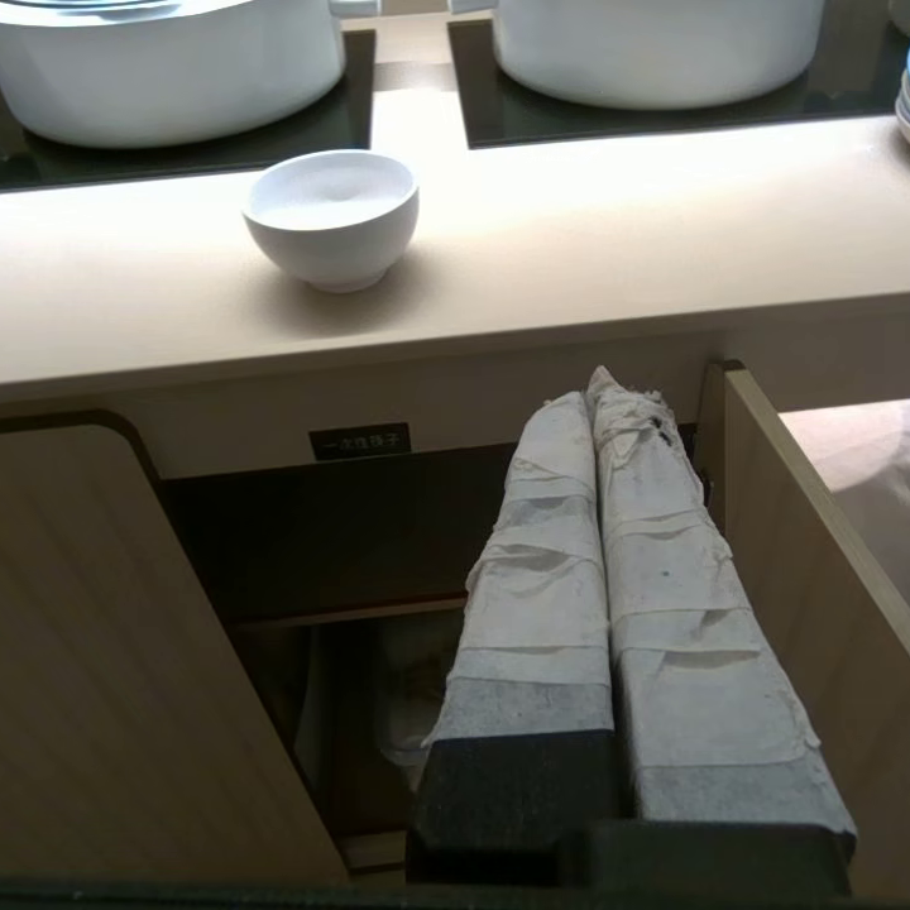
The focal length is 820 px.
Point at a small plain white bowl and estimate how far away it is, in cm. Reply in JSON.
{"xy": [334, 204], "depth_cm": 57.4}
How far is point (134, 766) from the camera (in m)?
0.833
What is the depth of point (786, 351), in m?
0.552
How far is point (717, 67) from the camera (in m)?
0.713
